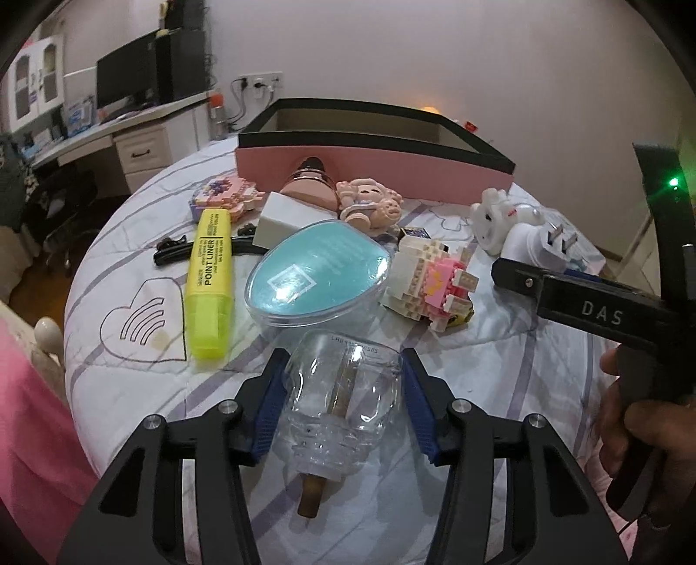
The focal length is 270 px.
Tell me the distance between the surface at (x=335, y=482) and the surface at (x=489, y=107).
approx. 67.0 inches
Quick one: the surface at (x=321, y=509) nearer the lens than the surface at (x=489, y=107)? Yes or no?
yes
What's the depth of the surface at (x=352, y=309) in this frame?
approx. 4.3 inches
